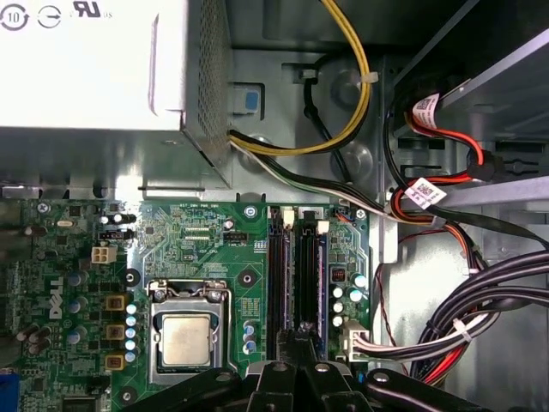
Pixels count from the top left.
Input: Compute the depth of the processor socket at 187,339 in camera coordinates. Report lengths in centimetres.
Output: 21.2 cm
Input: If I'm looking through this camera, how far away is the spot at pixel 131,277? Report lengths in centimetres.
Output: 21.7 cm
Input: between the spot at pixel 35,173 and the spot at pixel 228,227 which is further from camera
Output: the spot at pixel 228,227
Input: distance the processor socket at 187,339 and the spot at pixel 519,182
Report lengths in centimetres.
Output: 19.1 cm
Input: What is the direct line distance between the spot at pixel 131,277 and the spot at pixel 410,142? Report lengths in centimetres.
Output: 20.7 cm
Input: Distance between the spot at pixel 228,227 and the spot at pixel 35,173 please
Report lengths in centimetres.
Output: 10.4 cm
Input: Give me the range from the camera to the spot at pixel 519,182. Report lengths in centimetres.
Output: 11.2 cm
